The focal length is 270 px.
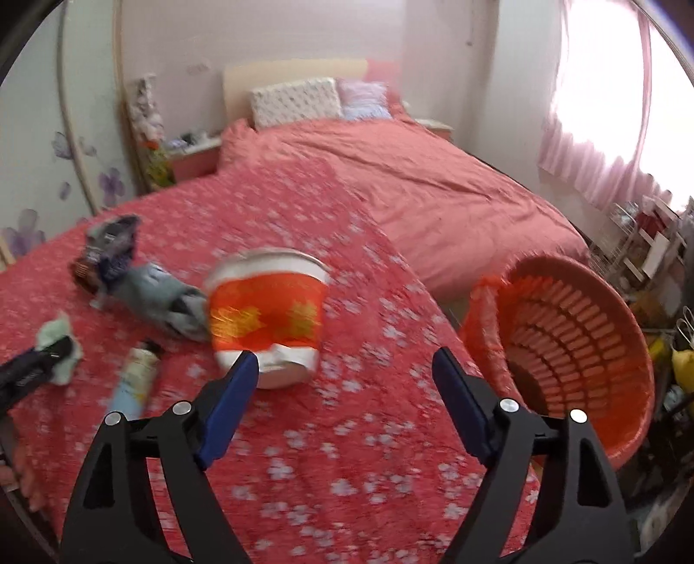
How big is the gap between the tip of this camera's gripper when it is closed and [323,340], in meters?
0.06

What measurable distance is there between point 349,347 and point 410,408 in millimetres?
58

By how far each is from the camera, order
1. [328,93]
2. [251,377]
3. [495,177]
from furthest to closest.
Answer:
1. [328,93]
2. [495,177]
3. [251,377]

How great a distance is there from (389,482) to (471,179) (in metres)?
1.23

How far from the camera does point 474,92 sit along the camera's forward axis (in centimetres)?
211.8

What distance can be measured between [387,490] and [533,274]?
12.21 inches

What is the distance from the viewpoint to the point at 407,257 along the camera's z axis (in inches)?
24.77

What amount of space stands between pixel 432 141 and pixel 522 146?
4.360 feet

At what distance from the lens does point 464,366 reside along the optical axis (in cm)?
16.9

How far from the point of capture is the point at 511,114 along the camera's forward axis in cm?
189.9

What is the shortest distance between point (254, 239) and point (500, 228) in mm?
775

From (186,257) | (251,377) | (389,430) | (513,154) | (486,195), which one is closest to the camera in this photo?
(251,377)

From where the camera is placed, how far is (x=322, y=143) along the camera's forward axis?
134.0 cm

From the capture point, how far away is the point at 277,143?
135.4 centimetres

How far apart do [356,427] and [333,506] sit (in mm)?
51

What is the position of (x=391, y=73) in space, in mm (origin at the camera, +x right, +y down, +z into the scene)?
(394, -1829, 1785)

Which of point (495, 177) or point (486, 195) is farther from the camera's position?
point (495, 177)

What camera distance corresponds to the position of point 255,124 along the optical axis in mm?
1591

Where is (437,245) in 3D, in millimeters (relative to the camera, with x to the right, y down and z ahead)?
(236, -98, 666)

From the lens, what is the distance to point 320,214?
302 mm

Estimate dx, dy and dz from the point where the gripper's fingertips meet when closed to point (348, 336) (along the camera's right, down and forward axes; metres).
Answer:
(0.000, 0.001, 0.058)

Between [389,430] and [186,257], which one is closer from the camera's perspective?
[389,430]

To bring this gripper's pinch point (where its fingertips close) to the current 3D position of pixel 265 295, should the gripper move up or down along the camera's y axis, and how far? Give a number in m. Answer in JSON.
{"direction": "up", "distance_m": 0.029}

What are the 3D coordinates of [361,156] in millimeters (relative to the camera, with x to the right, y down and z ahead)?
(73, -603, 1182)

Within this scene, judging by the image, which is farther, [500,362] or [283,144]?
[283,144]

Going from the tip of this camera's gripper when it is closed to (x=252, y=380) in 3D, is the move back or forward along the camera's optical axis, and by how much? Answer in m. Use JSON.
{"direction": "back", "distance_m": 0.030}

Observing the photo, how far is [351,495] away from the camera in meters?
0.11
